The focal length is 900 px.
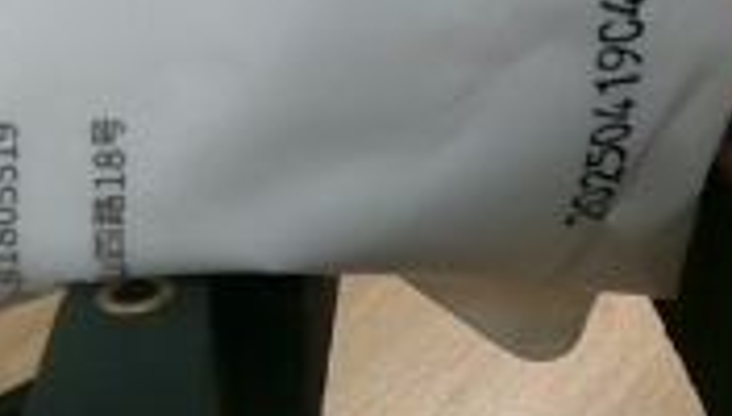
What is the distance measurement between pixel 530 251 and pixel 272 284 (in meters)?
0.020

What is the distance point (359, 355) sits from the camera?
0.201m

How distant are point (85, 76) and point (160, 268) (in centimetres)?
1.5

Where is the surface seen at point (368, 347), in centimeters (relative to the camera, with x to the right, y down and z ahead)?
(0.1, 3.0, 20.3)

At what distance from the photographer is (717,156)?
7.6 centimetres

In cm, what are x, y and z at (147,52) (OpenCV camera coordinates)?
(-1.5, -1.1, 6.2)

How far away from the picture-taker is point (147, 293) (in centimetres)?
6.9

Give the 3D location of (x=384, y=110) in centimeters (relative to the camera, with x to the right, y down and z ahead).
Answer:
(0.1, -0.7, 6.2)

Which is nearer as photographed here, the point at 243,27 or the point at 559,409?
the point at 243,27

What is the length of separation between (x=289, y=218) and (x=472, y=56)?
0.057ft

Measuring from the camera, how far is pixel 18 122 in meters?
0.064

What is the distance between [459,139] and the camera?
6.3 centimetres

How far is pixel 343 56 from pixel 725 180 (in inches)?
1.38

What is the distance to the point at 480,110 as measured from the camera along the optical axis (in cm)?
6.2

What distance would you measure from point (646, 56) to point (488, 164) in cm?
1.4

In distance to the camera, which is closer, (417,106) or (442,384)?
(417,106)

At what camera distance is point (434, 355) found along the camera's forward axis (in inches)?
7.79

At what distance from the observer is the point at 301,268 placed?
0.067 meters

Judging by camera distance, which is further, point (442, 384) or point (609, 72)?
point (442, 384)

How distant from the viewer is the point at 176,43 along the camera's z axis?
2.44 inches
